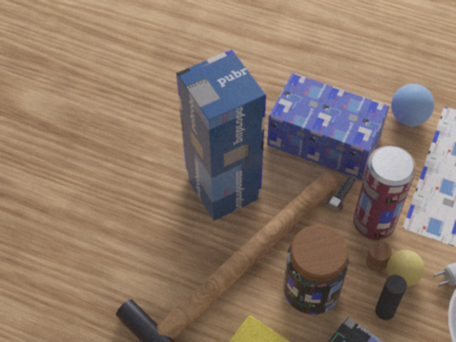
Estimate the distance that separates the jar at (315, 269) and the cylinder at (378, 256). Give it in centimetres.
12.3
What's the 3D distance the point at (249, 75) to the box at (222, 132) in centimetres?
6.7
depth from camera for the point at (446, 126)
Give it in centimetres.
101.8
